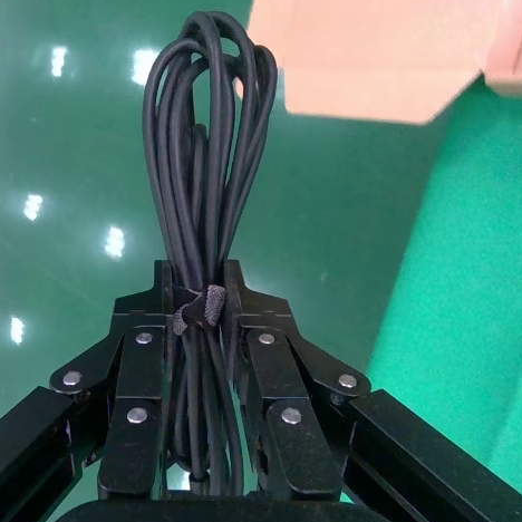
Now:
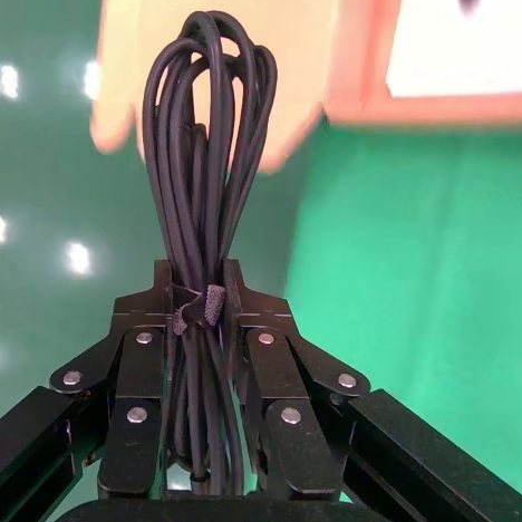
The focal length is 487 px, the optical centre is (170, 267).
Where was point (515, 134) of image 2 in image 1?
out of view
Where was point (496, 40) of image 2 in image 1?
out of view
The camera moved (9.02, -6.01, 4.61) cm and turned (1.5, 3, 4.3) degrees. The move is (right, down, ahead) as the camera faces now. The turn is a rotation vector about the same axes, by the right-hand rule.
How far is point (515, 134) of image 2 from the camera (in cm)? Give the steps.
In image 1: out of view, so can't triangulate
Depth ≈ 29.4 cm
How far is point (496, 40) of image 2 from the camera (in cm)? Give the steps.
In image 1: out of view, so can't triangulate
Depth ≈ 29.6 cm
